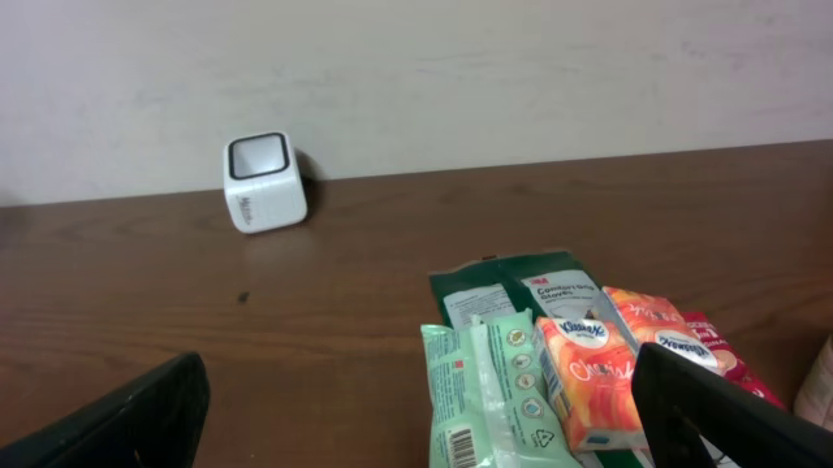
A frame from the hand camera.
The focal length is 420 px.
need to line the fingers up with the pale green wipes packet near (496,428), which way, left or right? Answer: right
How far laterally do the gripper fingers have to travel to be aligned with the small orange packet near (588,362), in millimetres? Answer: right by 101 mm
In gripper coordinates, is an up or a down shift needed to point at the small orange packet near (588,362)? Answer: down
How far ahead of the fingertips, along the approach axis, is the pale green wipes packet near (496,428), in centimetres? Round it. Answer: 10 cm
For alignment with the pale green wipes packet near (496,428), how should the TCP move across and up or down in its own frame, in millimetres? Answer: right by 46 mm; down by 126 mm
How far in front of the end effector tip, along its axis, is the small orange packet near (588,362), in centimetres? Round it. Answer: 12 cm
